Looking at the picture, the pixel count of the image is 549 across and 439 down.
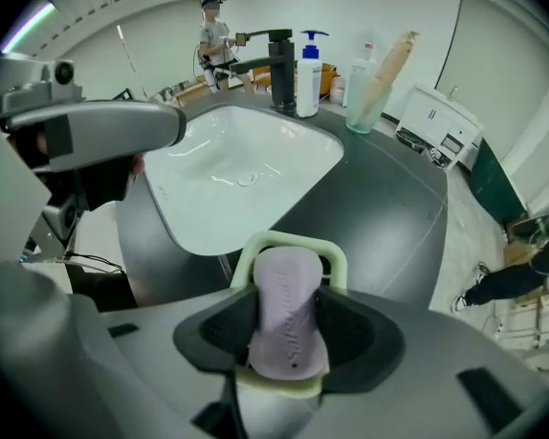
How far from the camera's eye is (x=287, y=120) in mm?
274

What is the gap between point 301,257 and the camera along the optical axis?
0.096 meters

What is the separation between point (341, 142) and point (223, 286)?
0.879 ft

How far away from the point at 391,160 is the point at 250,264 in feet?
0.857

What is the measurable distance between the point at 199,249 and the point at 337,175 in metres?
0.191

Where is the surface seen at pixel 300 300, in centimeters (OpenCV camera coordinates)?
(1.7, 5.4, 8.7)

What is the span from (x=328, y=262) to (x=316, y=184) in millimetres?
102

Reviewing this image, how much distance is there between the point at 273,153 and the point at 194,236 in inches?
7.44

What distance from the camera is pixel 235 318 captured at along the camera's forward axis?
0.070m

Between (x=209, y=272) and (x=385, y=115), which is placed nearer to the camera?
(x=209, y=272)

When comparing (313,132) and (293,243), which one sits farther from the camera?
(313,132)

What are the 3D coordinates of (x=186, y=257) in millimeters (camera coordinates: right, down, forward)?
(-97, 42, 144)

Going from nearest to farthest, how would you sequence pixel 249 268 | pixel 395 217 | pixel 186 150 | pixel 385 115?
1. pixel 249 268
2. pixel 395 217
3. pixel 186 150
4. pixel 385 115

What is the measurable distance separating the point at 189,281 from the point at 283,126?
0.315m

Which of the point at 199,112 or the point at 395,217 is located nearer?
the point at 395,217

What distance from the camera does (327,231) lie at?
0.462ft

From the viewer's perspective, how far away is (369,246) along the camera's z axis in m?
0.127

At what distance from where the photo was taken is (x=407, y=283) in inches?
4.05

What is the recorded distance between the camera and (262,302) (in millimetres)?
92

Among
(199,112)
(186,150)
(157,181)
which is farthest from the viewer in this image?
(199,112)

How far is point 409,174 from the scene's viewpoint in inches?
6.57

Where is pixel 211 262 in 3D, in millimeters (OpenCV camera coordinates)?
(-63, 43, 138)

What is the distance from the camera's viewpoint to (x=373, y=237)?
131mm
